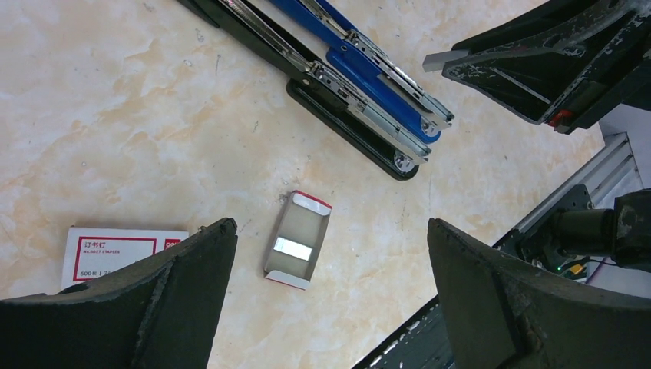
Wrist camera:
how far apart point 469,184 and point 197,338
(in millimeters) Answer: 361 mm.
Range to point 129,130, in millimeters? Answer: 229 mm.
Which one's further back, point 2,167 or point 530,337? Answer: Point 2,167.
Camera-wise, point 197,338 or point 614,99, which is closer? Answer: Point 197,338.
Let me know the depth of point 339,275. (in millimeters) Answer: 299 mm.
